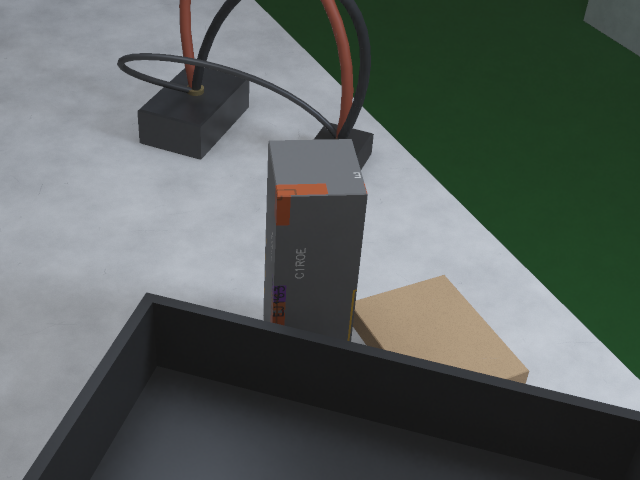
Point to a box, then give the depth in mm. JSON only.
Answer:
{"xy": [435, 329], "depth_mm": 790}

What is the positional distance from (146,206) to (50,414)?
0.282 m

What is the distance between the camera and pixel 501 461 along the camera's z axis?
2.312 feet

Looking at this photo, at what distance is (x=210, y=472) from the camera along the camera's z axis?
2.232 feet

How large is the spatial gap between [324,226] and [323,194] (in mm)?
29

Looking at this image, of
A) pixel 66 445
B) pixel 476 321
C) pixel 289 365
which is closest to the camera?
pixel 66 445

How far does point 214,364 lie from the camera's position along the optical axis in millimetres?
740

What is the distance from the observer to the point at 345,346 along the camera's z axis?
2.268 ft

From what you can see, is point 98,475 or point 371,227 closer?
point 98,475

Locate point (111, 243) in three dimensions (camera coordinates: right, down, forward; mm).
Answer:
(-204, 3, 889)

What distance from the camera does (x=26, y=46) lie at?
1.196 m

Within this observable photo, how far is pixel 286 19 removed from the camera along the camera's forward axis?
3.100 metres

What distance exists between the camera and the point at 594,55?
119.10 inches

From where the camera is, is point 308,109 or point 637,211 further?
point 637,211

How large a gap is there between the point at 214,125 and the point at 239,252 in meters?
0.195

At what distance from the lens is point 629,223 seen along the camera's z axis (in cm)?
229.1

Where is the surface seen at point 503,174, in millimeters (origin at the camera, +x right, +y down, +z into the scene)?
(491, -175, 2431)

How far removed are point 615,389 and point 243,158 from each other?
47.1 cm
